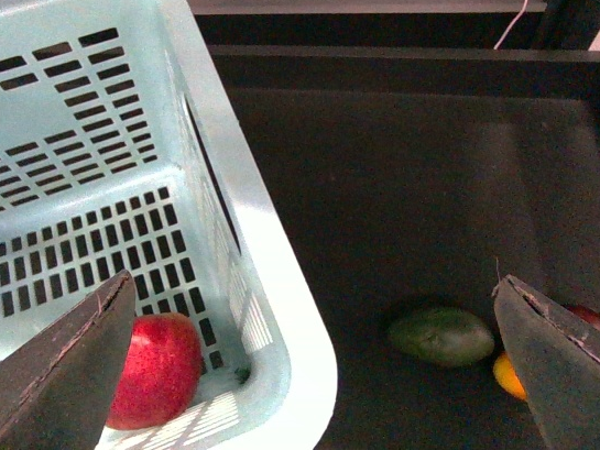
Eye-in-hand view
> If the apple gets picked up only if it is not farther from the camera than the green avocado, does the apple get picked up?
Yes
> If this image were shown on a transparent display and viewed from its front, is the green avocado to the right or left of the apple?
Right
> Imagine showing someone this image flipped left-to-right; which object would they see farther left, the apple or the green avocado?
The green avocado
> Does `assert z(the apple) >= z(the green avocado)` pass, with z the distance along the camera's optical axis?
No
